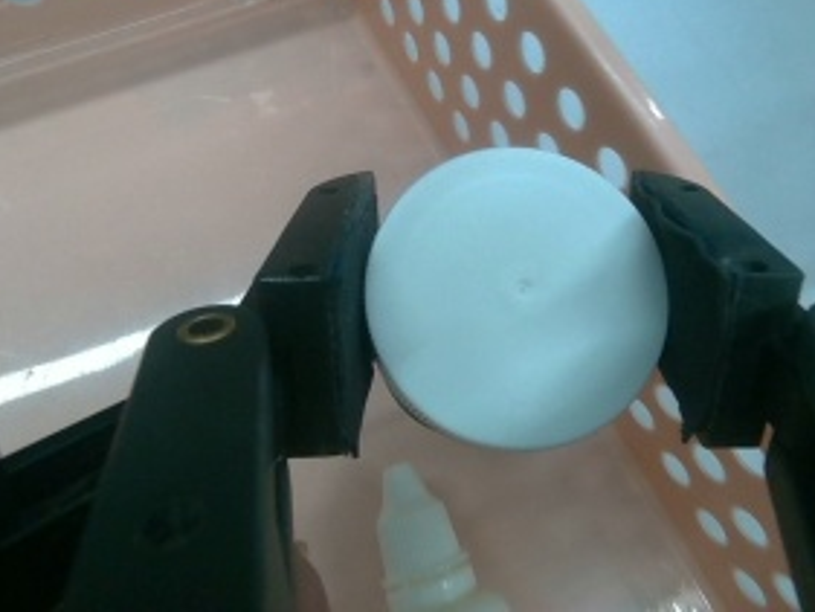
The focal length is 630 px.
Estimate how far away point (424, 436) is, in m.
0.165
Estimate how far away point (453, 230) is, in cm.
9.3
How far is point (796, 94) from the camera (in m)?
0.222
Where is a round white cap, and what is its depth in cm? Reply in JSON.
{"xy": [517, 297], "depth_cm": 9.0}
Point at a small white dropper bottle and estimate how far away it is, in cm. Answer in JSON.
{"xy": [424, 532], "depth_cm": 13.5}
